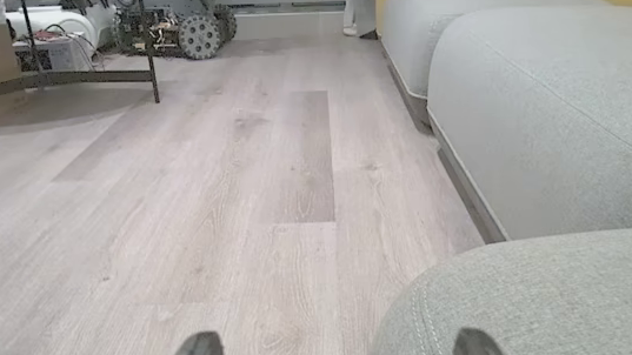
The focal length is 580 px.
the spot at x=41, y=25 camera range: 268.4 cm.
the spot at x=400, y=269 depth: 102.5 cm.
the spot at x=278, y=348 or the spot at x=283, y=256 farther away: The spot at x=283, y=256.
the spot at x=198, y=108 depth from viewpoint: 212.8 cm.
depth of the spot at x=397, y=112: 194.5 cm.
range to the spot at x=228, y=273: 104.3 cm.
